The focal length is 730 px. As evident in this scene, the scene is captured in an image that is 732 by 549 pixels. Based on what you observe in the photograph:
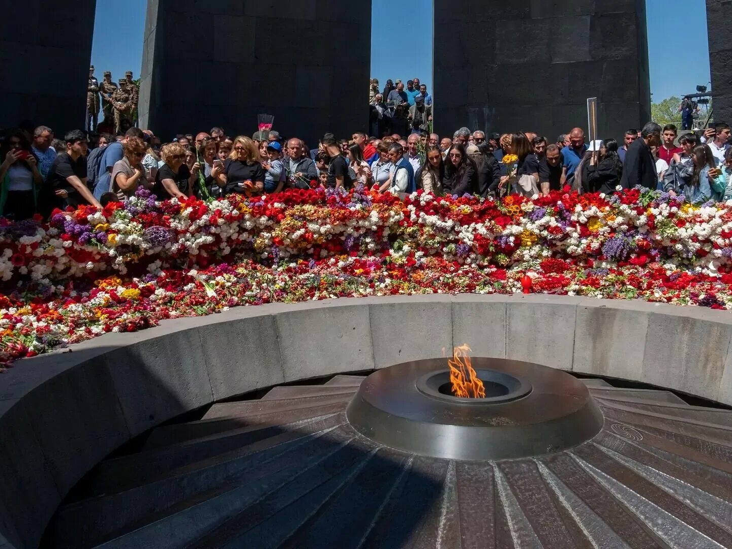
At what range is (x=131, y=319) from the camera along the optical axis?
18.6 ft

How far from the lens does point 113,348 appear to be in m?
5.13

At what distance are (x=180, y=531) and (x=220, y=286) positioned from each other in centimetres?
370

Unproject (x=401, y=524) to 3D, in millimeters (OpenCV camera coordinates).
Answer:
(163, 1150, 3359)

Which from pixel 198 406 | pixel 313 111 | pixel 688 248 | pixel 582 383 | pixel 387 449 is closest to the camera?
pixel 387 449

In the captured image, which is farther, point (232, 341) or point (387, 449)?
point (232, 341)

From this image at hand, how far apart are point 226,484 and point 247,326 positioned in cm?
231

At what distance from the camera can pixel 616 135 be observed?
14.6 meters

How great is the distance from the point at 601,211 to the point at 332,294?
2940 mm

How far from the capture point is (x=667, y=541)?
3.21 meters

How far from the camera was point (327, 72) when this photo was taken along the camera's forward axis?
15.8 meters

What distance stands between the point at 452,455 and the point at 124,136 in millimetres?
6056

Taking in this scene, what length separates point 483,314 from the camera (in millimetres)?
6635

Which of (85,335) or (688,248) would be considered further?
(688,248)

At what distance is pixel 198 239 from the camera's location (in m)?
7.22

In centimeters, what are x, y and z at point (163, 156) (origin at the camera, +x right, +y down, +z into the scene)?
(-217, -126, 798)

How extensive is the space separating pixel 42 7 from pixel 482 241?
869 centimetres

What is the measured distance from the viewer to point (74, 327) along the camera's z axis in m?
5.56

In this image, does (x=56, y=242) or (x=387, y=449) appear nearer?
(x=387, y=449)

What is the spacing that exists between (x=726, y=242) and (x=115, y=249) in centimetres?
569

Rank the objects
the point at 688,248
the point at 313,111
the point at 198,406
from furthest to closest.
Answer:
the point at 313,111
the point at 688,248
the point at 198,406

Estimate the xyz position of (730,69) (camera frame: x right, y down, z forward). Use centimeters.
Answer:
(608, -343, 1193)

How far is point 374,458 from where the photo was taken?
12.8 feet
